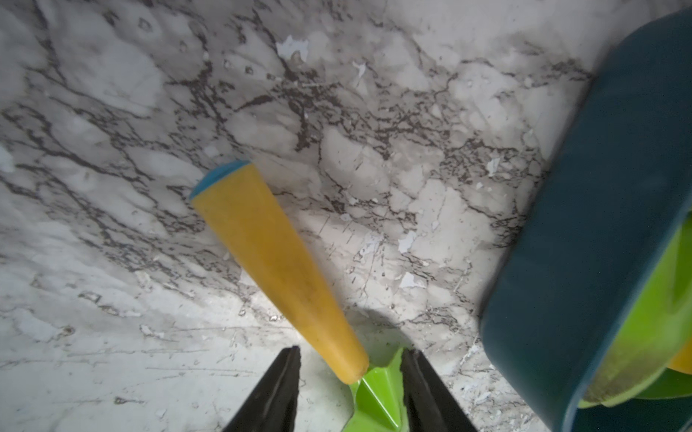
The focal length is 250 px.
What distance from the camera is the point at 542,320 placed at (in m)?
0.130

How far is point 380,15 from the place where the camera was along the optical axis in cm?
10.8

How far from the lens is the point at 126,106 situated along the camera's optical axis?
0.297 feet

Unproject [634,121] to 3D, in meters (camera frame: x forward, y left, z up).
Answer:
(0.120, -0.141, 0.043)

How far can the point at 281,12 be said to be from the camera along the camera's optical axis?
0.098 m

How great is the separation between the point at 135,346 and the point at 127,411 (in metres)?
0.033

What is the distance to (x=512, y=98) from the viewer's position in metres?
0.138

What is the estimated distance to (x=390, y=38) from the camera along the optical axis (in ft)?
0.366

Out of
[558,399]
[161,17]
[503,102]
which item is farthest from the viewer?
[503,102]

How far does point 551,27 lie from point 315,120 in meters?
0.138

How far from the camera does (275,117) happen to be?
0.105m

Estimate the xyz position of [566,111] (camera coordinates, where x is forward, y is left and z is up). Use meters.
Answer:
(0.152, -0.136, 0.060)

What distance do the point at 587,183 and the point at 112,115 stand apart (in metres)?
0.215

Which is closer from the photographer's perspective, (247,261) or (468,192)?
(247,261)

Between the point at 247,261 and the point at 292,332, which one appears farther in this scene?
the point at 292,332

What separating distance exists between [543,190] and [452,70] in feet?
0.304

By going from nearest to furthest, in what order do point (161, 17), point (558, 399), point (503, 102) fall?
point (161, 17)
point (558, 399)
point (503, 102)

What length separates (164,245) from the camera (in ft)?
0.343

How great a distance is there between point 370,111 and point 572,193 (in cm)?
12.0

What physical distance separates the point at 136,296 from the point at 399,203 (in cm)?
12.6

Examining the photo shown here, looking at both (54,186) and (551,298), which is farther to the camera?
(551,298)

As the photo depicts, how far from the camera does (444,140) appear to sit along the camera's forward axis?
0.131 meters

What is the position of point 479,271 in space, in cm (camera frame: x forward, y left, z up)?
(16.3, -8.8, -3.4)
